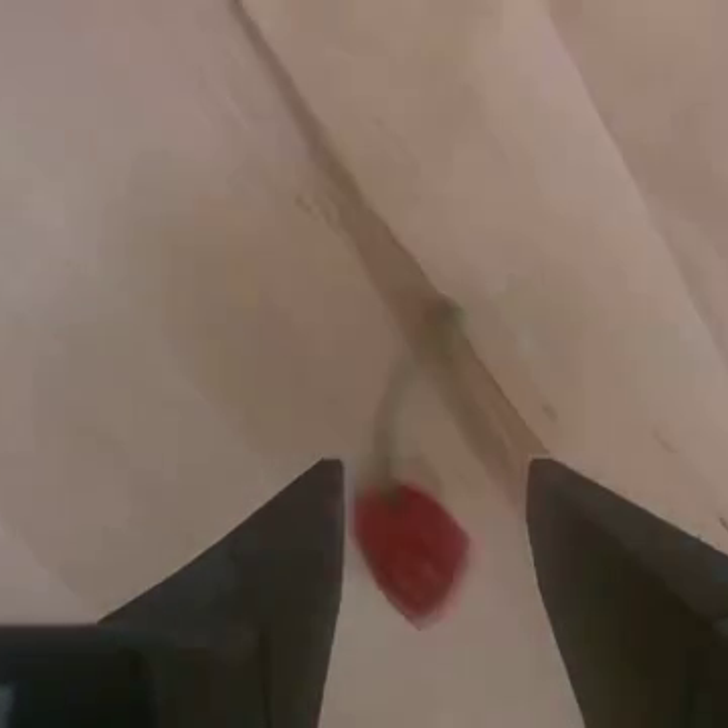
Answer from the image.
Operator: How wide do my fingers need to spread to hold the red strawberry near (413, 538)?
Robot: 1.1 in.
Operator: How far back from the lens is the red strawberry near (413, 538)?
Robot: 5.2 in.
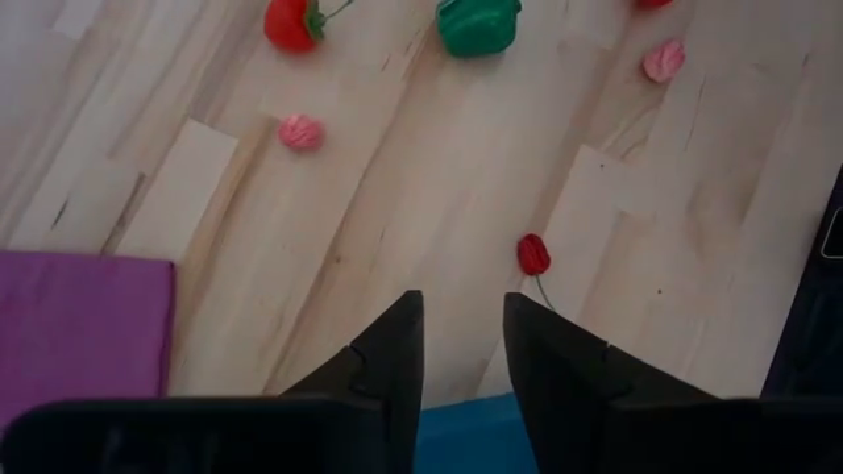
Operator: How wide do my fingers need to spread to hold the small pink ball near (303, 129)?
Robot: 1.3 in.
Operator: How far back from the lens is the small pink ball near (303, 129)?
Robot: 11.8 in.
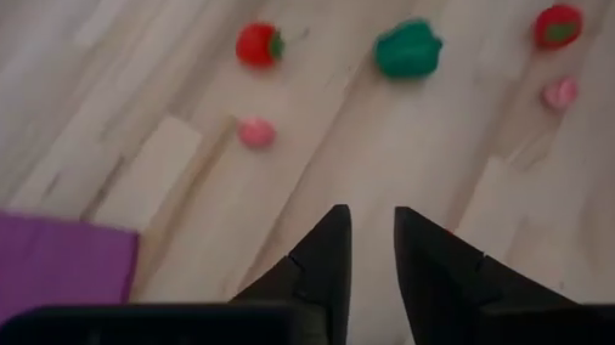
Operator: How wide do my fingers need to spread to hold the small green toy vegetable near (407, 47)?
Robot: 2.2 in.
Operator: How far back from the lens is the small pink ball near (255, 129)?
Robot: 13.3 in.
